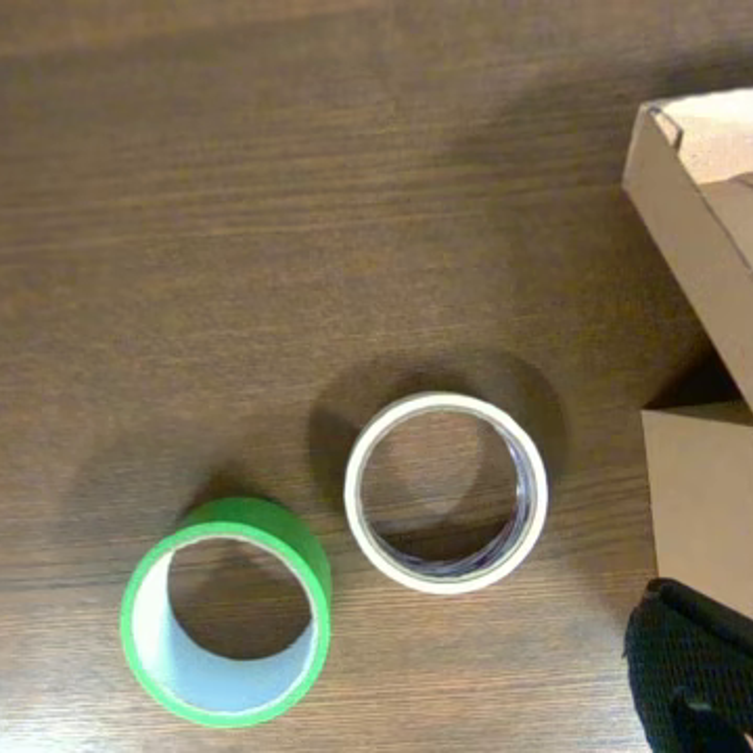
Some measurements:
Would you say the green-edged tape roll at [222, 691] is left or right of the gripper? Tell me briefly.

Hmm, left.

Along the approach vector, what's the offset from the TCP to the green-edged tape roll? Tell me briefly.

Approximately 14.3 cm.

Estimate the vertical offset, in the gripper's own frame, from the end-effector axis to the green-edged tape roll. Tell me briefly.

Target offset 19.1 cm down.

